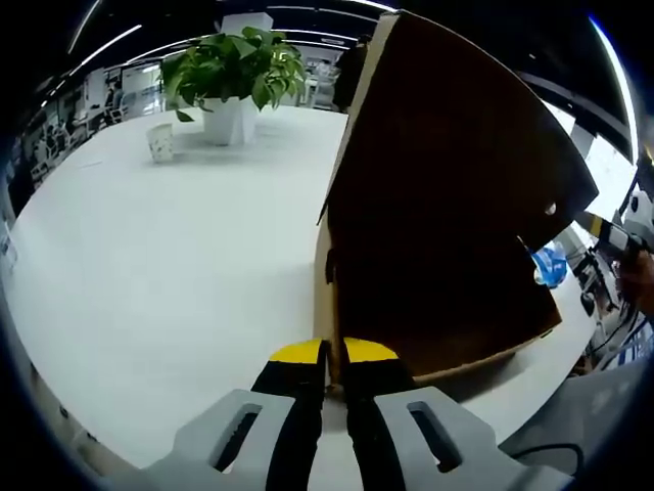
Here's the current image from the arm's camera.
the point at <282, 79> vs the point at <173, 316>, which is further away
The point at <282, 79>

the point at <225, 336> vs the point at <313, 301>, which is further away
The point at <313, 301>

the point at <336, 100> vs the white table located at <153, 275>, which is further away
The point at <336, 100>

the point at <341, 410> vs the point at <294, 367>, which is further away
The point at <341, 410>

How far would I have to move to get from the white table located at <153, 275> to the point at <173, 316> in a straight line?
6.6 centimetres

